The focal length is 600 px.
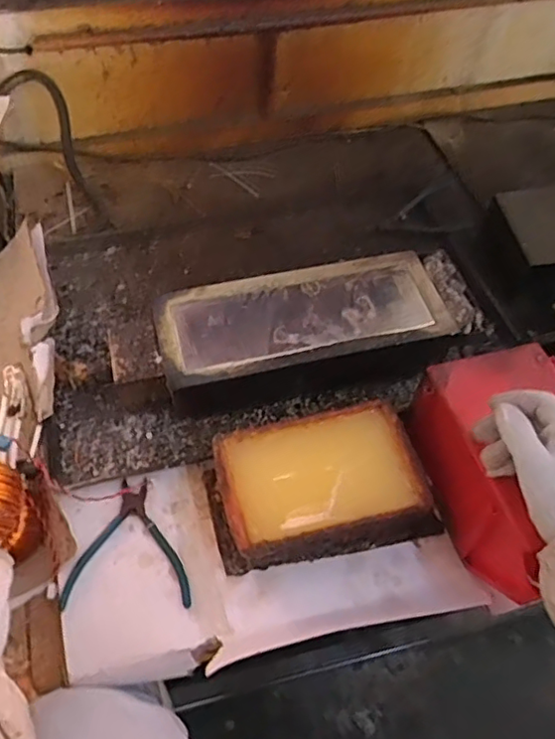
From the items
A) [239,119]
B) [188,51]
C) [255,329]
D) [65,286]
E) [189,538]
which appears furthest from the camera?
[239,119]

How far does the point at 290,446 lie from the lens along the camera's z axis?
63.4 cm

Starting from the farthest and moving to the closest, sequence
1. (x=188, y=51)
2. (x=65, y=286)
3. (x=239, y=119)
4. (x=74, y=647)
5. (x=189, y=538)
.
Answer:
(x=239, y=119) > (x=188, y=51) > (x=65, y=286) > (x=189, y=538) > (x=74, y=647)

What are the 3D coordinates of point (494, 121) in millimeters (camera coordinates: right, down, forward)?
(397, -453, 1113)

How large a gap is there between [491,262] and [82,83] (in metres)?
0.680

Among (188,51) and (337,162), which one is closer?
(188,51)

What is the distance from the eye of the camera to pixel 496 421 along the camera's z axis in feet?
1.761

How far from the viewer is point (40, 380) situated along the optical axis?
0.679 metres

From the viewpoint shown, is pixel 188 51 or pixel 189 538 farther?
pixel 188 51

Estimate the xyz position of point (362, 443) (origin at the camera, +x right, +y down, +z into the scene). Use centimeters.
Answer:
(8.9, 7.8, 63.8)

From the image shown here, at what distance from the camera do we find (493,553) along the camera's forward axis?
0.556m

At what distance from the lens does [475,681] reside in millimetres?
1218

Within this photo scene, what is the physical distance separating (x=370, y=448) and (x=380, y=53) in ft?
2.583

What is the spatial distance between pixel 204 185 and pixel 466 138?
0.509m

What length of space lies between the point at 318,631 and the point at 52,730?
0.243 meters

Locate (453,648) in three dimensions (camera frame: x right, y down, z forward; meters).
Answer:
(0.351, 0.557, 1.222)

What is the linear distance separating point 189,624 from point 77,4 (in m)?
0.836

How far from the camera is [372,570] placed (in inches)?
24.09

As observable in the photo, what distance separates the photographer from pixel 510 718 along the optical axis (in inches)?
47.35

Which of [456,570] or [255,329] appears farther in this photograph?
[255,329]

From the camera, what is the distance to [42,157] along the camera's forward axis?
98.6 centimetres

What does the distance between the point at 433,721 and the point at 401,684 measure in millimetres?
89

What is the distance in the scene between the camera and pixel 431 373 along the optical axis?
2.072 ft
